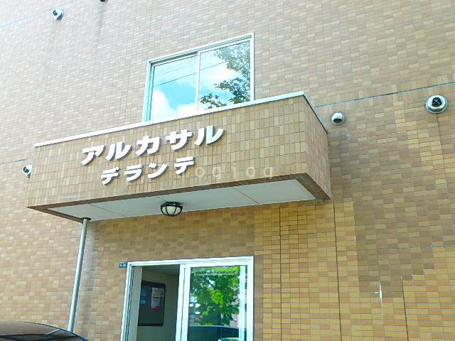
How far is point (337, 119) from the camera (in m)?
4.95
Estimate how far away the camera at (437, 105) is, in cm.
456.2
